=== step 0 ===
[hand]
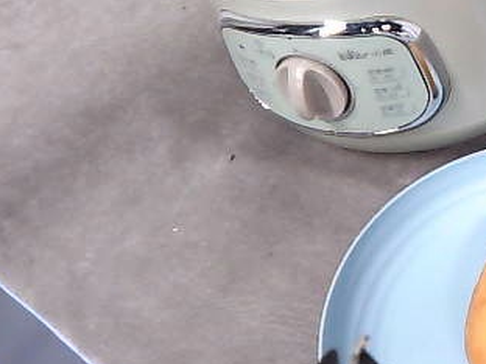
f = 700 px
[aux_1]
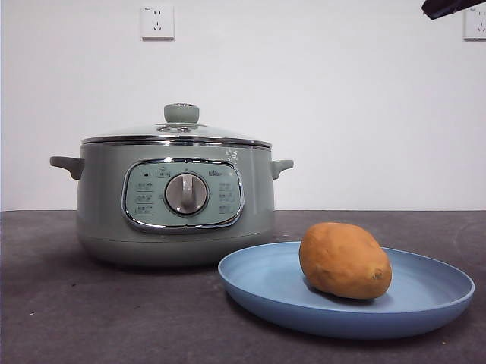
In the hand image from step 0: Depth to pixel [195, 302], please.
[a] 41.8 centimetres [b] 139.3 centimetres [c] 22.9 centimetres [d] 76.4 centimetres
a
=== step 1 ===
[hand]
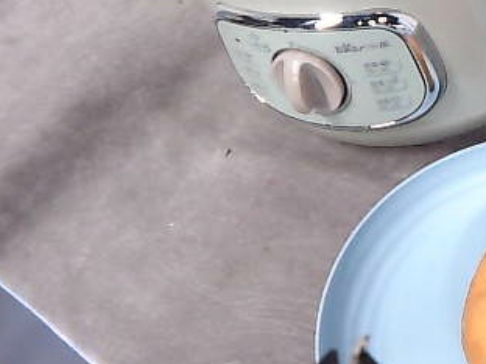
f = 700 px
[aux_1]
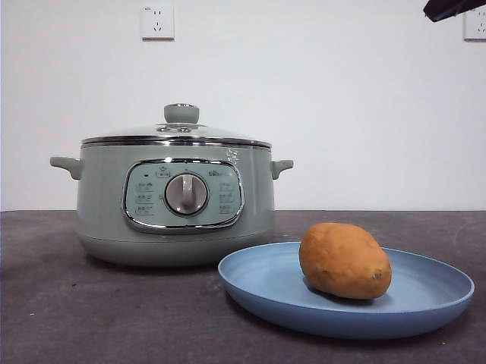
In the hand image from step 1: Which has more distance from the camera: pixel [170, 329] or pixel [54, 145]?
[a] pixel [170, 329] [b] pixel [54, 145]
b
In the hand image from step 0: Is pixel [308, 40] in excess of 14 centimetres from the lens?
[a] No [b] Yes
b
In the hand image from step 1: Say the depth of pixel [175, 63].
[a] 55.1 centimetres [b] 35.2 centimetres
a
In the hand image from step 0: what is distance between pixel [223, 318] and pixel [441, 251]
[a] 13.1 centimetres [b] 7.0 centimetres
a
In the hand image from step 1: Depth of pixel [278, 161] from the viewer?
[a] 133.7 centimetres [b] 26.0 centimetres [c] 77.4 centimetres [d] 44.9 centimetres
d
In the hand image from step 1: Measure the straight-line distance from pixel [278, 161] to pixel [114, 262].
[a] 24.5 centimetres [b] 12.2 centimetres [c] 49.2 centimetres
b
